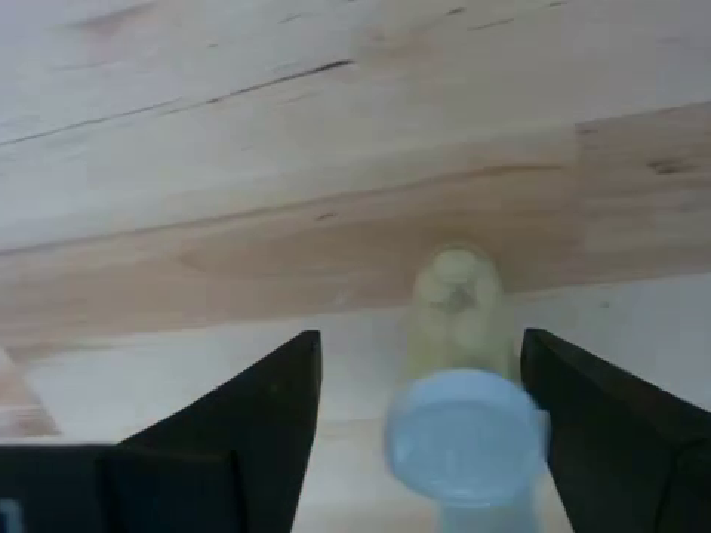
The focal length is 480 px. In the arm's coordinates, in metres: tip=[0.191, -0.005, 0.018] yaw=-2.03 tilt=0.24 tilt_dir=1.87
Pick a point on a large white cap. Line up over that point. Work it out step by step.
Large white cap: pixel (465, 424)
Spot straight below the gripper: (414, 349)
Error right in the picture ≈ 0.012 m
Error up in the picture ≈ 0.004 m
Picture right, in the arm's axes = (cos(yaw), sin(yaw)) = (cos(-2.03), sin(-2.03)) = (-0.443, -0.896)
Picture up, in the arm's axes = (-sin(yaw), cos(yaw)) = (0.896, -0.443)
Move = error right · picture right + error up · picture up = 0.012 · (-0.443, -0.896) + 0.004 · (0.896, -0.443) = (-0.002, -0.013) m
New position = tip + move = (0.191, -0.005) + (-0.002, -0.013) = (0.189, -0.018) m
Distance to move = √((-0.002)² + (-0.013)²) = 0.013 m
Lined up to begin with (within 0.02 m)? 0.013 < 0.02, so yes
